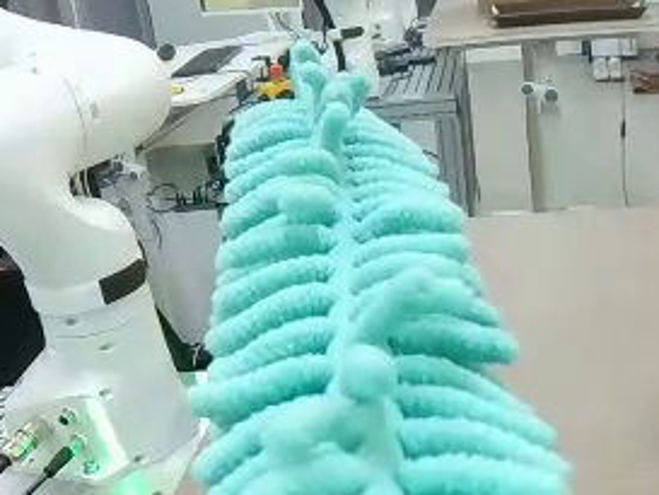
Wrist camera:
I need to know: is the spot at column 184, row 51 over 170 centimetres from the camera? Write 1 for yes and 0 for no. 1
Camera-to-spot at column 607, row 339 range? 65 centimetres from the camera.
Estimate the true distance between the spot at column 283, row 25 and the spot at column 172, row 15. Best guess: 334 centimetres.
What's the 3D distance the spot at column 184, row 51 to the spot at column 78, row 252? The distance is about 230 centimetres.
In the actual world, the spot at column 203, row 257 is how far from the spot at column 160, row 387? I'd say 166 centimetres.
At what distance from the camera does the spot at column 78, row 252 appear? Estimated at 75 centimetres.
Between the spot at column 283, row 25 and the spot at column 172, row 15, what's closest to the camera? The closer one is the spot at column 283, row 25.
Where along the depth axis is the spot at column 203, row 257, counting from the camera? I'd estimate 247 centimetres.
